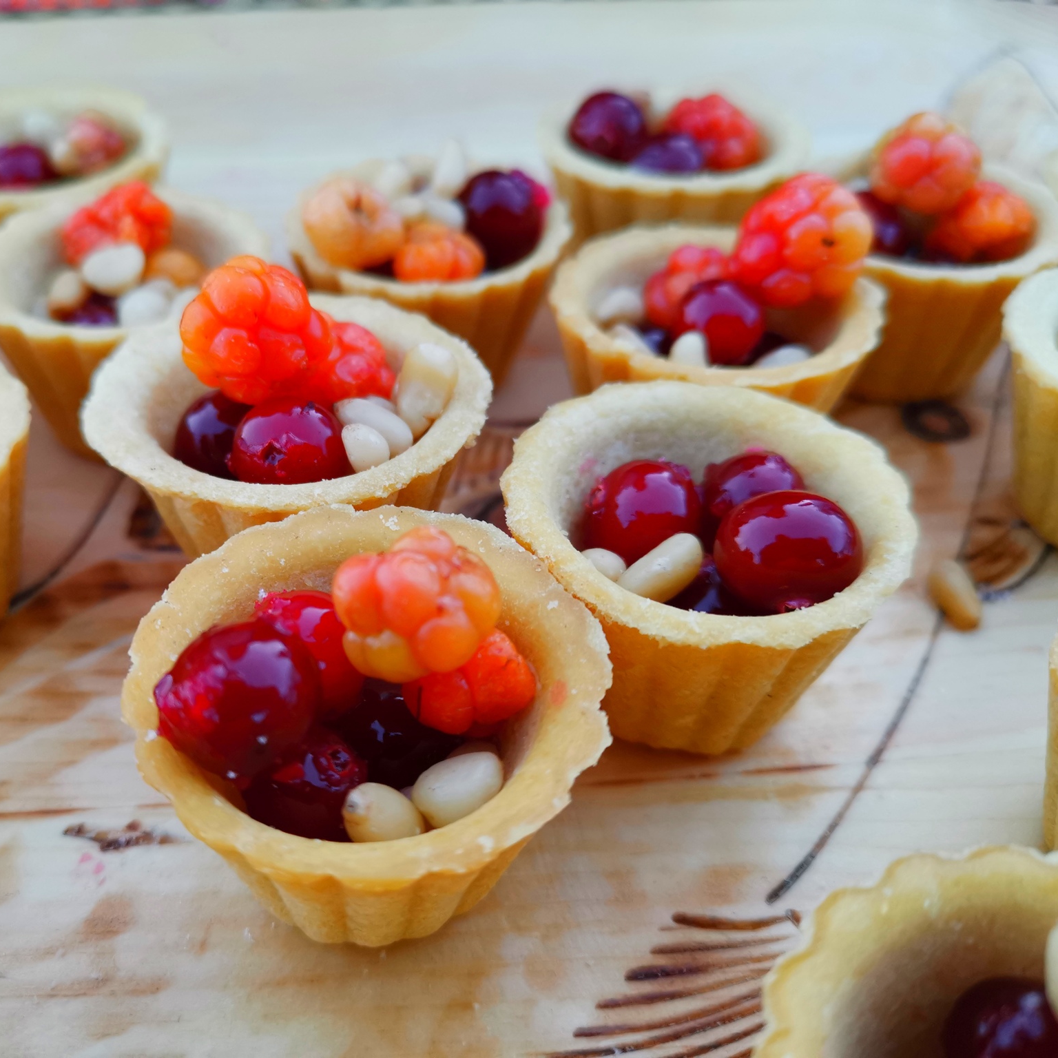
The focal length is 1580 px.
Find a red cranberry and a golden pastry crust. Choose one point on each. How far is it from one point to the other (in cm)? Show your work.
Red cranberry: at (237, 698), depth ≈ 14.6 cm
Golden pastry crust: at (386, 866), depth ≈ 14.4 cm
Gap across the image ≈ 2.0 cm
Depth gap = 14.6 - 14.4 = 0.2 cm
Distance = √(gap across the image² + depth gap²) = √(2.0² + 0.2²) = 2.0 cm
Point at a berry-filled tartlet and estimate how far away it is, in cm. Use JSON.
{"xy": [365, 714], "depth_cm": 16.3}
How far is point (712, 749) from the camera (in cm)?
18.8
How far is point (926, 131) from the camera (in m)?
0.228
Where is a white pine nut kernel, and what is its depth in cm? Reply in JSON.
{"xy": [457, 787], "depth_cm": 15.5}
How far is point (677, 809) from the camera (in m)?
0.184
